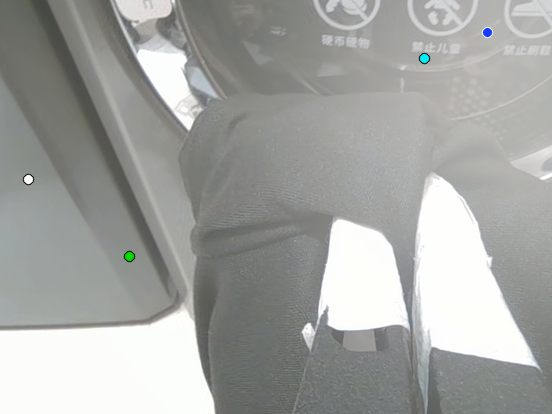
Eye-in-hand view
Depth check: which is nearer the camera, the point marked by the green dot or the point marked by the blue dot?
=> The point marked by the blue dot.
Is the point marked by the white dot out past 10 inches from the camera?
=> Yes.
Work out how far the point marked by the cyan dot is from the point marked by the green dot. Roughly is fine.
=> About 20 inches.
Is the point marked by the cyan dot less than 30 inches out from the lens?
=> Yes.
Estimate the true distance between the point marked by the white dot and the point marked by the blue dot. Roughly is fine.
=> About 21 inches.
